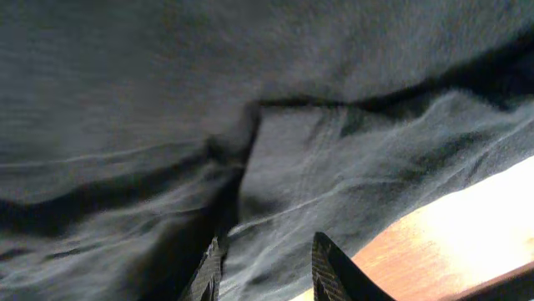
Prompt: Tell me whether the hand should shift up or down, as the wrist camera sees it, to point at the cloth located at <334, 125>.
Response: The gripper should go up.

